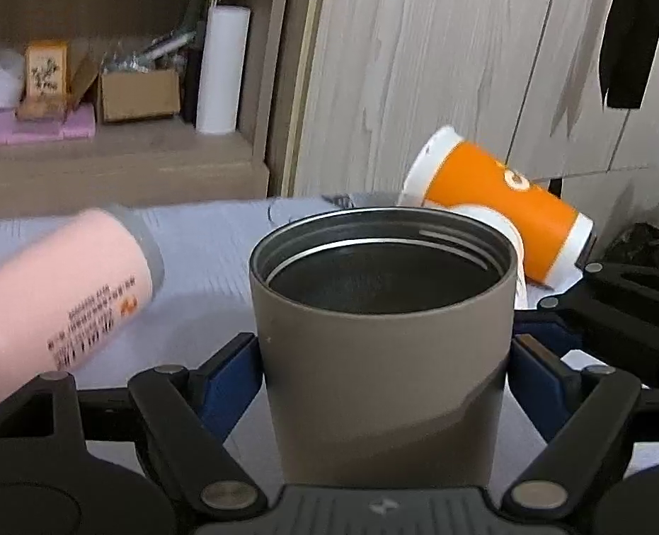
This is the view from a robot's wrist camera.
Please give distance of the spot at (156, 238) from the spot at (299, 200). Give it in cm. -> 12.5
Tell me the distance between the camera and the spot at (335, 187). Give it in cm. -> 72.4
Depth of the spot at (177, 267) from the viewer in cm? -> 32.8
